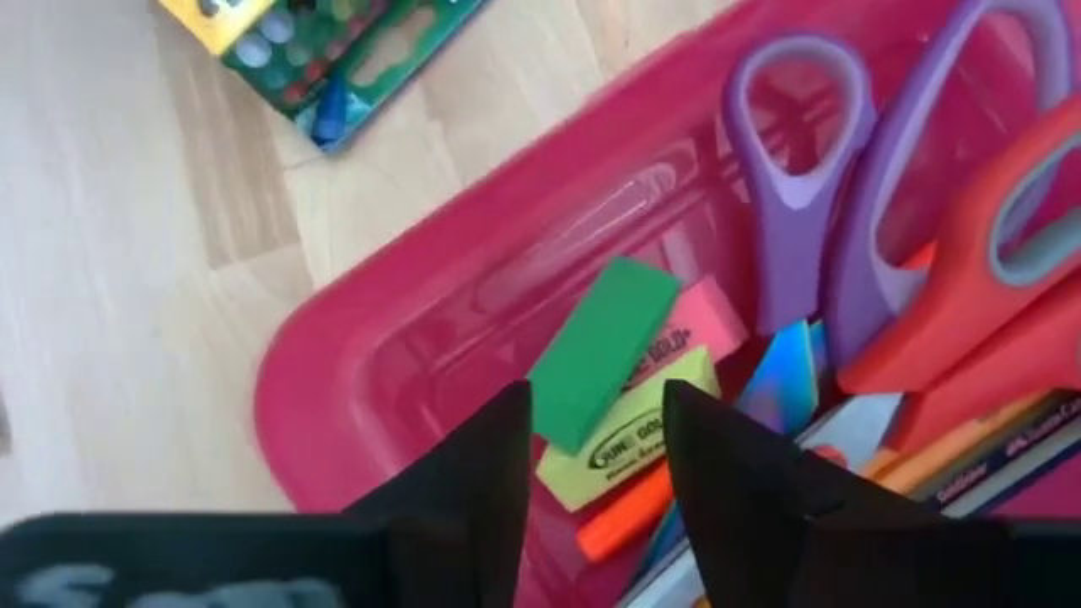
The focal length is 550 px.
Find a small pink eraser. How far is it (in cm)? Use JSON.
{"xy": [703, 323], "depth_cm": 13.6}
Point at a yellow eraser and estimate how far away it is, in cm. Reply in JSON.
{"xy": [625, 446], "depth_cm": 12.9}
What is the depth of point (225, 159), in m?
0.153
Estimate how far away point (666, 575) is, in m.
0.123
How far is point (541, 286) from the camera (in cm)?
14.7
